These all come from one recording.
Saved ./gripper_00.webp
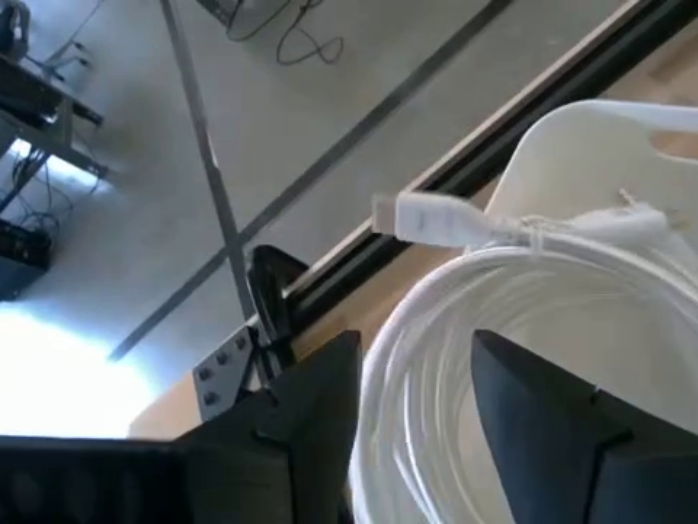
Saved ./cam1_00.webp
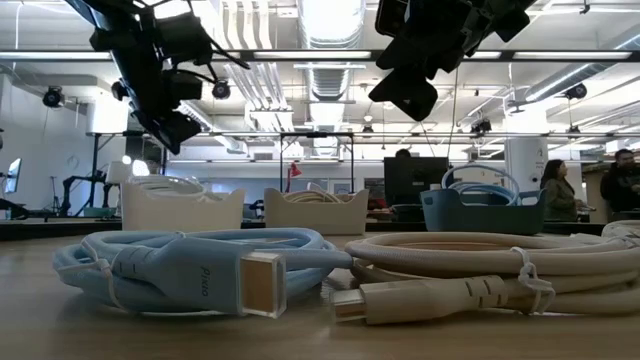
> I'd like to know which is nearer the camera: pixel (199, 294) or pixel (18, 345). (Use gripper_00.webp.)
pixel (199, 294)
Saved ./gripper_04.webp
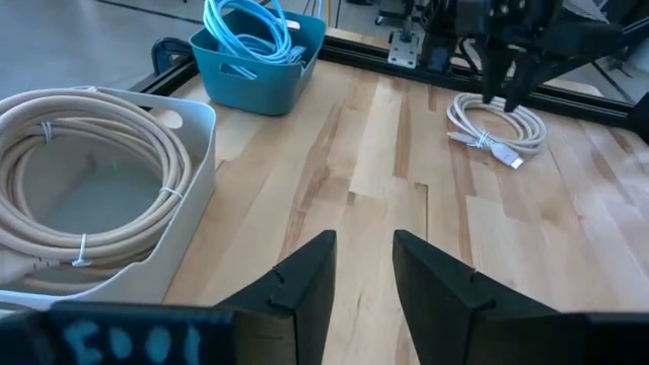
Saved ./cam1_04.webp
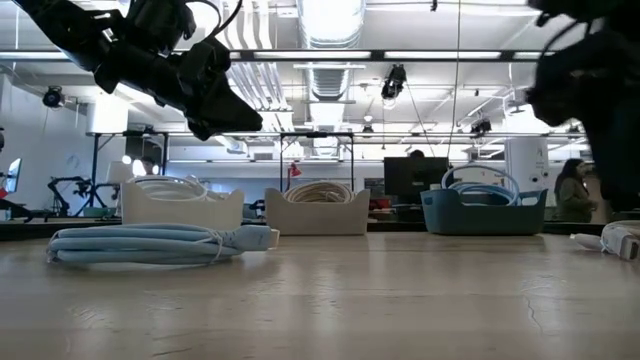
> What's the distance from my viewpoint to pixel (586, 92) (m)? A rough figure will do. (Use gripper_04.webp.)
0.6 m
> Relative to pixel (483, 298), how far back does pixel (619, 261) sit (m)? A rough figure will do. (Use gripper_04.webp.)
0.3 m
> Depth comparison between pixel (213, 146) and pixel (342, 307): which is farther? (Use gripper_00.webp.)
pixel (213, 146)
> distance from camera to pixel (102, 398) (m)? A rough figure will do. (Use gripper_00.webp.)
1.7 m
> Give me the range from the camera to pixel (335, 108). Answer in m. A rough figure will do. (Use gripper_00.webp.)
1.7 m
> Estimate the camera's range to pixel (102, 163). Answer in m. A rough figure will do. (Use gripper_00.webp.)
2.5 m
